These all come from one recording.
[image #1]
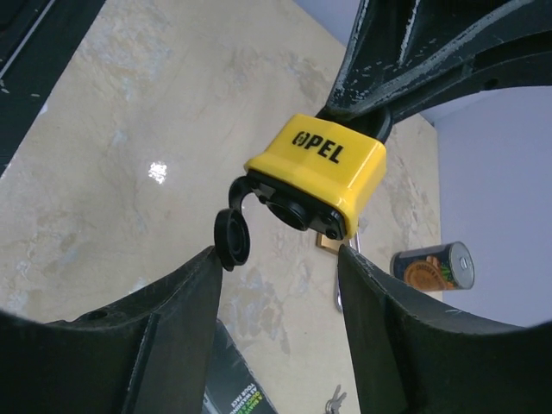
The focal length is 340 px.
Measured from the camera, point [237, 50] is 0.490 m away.
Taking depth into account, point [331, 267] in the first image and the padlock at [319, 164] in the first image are 0.392 m apart.
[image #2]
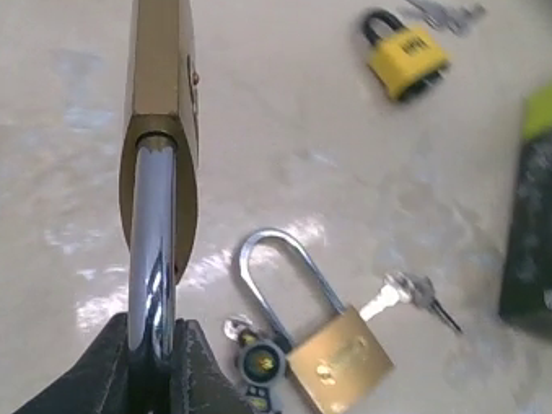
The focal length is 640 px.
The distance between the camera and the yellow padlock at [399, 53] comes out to 0.445 m.
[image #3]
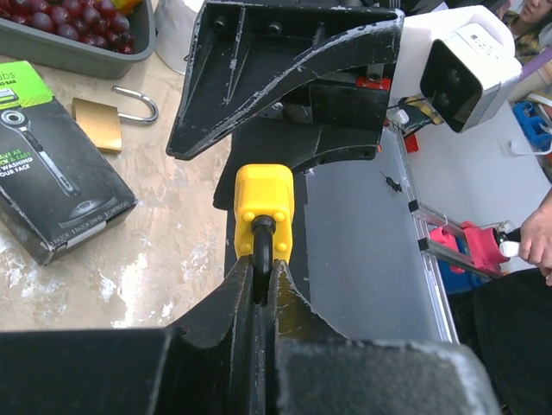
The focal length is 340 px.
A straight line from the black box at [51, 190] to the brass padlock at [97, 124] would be 0.129 m long.
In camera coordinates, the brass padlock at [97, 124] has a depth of 0.402 m.
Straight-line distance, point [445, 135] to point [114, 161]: 2.792 m.
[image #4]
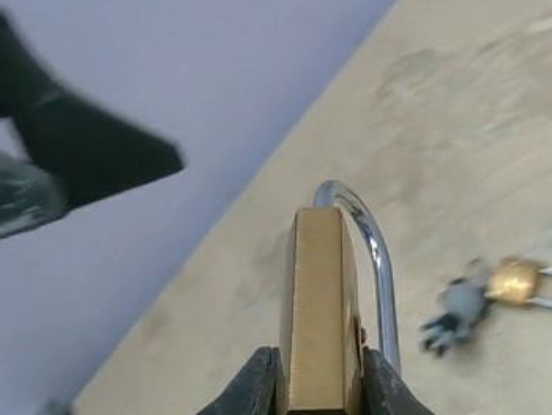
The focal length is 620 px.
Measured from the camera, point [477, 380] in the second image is 0.426 m away.
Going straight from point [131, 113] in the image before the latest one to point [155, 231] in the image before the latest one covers 0.176 m.
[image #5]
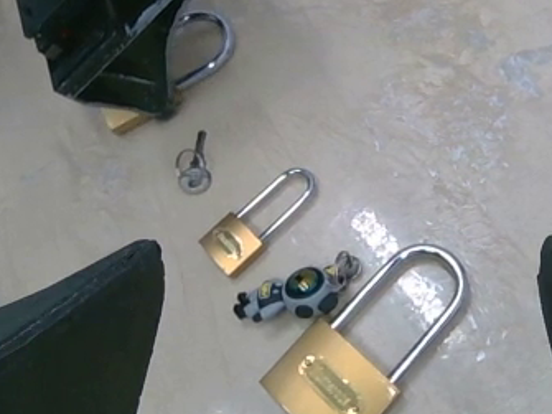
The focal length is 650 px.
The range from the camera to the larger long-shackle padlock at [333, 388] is 0.316 m.
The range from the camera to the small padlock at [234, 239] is 0.368 m.
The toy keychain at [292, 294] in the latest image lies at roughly 0.336 m from the camera.
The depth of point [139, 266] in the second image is 0.114 m.
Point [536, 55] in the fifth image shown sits 0.372 m from the camera.
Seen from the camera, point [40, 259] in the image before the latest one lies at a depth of 0.672 m.
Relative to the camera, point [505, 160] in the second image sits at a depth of 0.487 m.
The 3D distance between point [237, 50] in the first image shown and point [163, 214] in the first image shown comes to 0.275 m.
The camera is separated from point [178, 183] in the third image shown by 0.466 m.
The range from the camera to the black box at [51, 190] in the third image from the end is 0.307 m.
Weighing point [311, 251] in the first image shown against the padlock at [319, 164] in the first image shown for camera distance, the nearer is the padlock at [319, 164] in the first image shown.
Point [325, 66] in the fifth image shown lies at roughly 0.414 m from the camera.
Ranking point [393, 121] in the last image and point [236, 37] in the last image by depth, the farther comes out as point [236, 37] in the last image.
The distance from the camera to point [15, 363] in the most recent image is 0.091 m.
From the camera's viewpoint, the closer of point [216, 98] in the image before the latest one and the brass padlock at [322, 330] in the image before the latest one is the brass padlock at [322, 330] in the image before the latest one.
